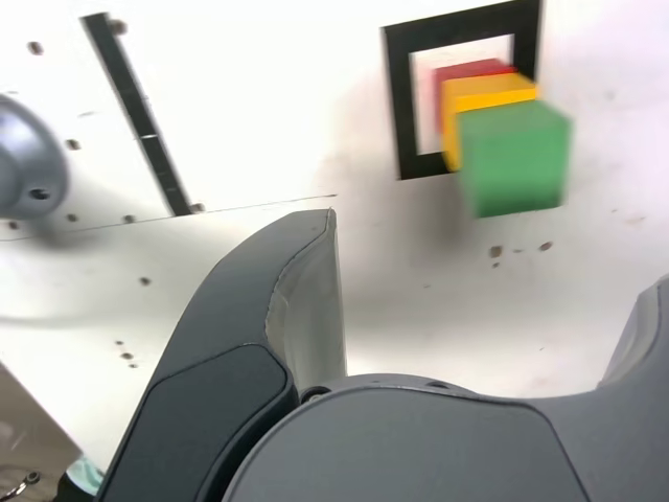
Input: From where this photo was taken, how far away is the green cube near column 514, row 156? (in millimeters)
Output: Its depth is about 167 millimeters.
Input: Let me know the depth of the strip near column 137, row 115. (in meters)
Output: The depth is 0.296 meters.
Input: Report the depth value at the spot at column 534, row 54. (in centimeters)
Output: 25.8 centimeters or so.
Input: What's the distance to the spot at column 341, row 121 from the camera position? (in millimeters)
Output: About 290 millimeters from the camera.
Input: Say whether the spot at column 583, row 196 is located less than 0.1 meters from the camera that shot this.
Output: nope
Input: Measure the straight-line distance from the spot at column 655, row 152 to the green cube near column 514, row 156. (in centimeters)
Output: The distance is about 20.0 centimeters.
